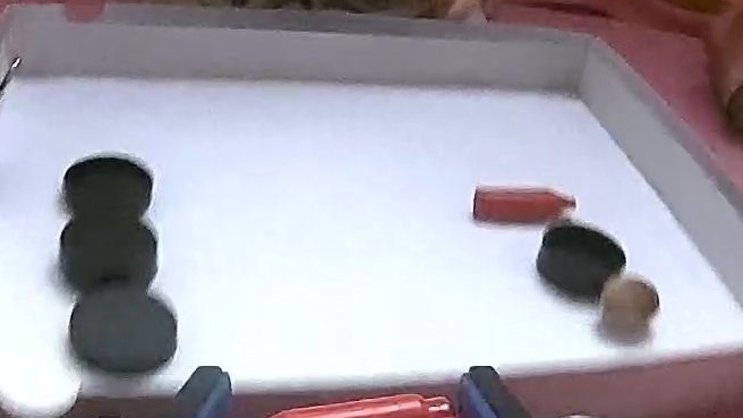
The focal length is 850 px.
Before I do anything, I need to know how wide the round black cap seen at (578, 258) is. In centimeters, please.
My estimate is 3.1 cm.
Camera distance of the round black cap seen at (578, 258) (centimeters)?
Roughly 31.1 cm from the viewpoint.
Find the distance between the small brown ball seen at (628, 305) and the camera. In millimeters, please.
288 mm.
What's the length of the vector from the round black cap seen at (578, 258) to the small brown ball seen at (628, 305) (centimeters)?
Best guess: 3.1 cm.
